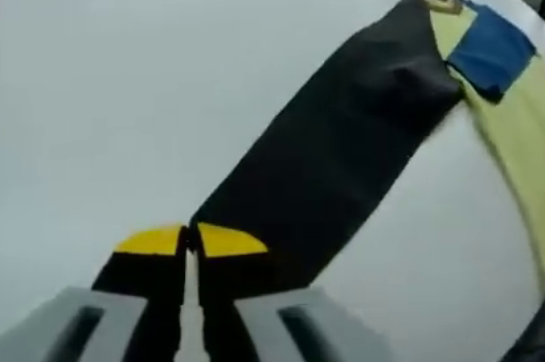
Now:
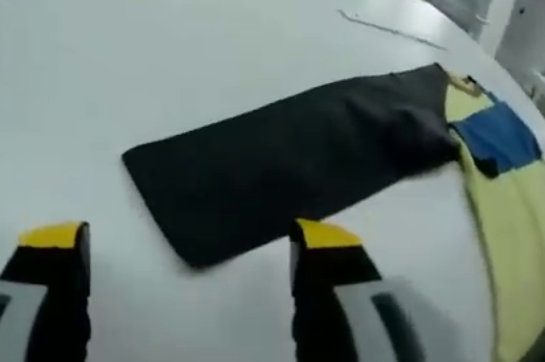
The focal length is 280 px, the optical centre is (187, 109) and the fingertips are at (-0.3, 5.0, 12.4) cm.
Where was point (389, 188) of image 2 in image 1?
[412, 158]
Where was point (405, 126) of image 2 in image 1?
[407, 87]
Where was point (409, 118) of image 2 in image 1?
[409, 77]
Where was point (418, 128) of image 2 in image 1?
[421, 86]
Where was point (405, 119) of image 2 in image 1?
[405, 80]
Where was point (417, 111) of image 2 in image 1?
[413, 64]
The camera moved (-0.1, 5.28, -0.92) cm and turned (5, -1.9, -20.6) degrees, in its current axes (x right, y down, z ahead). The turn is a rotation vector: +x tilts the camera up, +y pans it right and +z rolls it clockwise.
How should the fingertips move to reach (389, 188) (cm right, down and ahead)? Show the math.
In image 1: (412, 158)
Lens distortion: too large to triangulate
Depth by eye ≈ 15.8 cm
Right of the camera ≈ 14.7 cm
Down from the camera ≈ 5.7 cm
Offset = (right, down, depth) − fingertips = (14.7, 5.7, 15.8) − (-0.3, 5.0, 12.4) = (15.0, 0.7, 3.4) cm
Would the fingertips close on that exact spot? no
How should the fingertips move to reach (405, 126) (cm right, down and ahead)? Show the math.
In image 1: (407, 87)
Lens distortion: too large to triangulate
Depth by eye ≈ 19.8 cm
Right of the camera ≈ 19.9 cm
Down from the camera ≈ 1.5 cm
Offset = (right, down, depth) − fingertips = (19.9, 1.5, 19.8) − (-0.3, 5.0, 12.4) = (20.2, -3.5, 7.4) cm
Would the fingertips close on that exact spot? no
